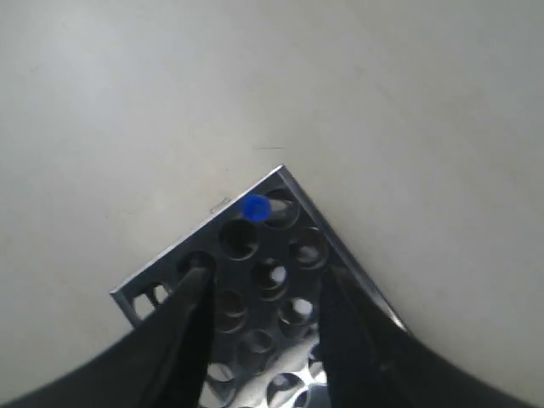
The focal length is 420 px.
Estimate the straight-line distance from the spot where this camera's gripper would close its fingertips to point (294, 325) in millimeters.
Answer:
100

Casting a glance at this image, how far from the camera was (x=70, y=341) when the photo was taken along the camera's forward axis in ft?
0.957

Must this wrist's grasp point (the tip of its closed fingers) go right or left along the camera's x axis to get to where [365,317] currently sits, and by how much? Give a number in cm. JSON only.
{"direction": "right", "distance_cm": 2.0}

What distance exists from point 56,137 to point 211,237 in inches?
6.71

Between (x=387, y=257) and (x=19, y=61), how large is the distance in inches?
12.09

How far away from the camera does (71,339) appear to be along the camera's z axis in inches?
11.49

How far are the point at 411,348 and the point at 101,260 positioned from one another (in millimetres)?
265

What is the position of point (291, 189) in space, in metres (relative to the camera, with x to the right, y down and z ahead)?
(0.011, 0.002, 0.215)

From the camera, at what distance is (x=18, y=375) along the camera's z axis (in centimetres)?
29.0

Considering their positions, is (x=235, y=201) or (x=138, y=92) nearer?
(x=235, y=201)

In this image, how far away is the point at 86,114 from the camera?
31.1cm

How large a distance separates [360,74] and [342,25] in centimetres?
4.0

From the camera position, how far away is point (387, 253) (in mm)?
297

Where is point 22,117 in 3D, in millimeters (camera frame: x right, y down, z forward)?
(-183, -50, 312)

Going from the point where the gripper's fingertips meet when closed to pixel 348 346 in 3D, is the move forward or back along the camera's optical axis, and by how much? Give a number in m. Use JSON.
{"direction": "back", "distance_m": 0.032}

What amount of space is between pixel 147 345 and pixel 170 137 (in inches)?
9.65

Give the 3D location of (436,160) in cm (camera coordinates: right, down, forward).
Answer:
(11.9, -1.9, 30.2)

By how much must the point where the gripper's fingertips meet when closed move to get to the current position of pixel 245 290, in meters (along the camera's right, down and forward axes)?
(-0.012, 0.021, 0.091)

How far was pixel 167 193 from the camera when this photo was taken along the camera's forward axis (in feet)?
0.993

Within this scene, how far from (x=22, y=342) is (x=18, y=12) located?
24.4 cm

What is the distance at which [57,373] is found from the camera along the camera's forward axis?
11.40 inches

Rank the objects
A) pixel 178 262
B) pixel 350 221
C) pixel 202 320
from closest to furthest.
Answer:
pixel 202 320, pixel 178 262, pixel 350 221

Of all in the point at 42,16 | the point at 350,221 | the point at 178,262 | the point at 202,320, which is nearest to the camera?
the point at 202,320

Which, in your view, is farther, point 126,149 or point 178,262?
point 126,149

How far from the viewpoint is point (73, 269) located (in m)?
0.298

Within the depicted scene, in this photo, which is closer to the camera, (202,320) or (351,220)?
(202,320)

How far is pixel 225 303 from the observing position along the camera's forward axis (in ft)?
0.699
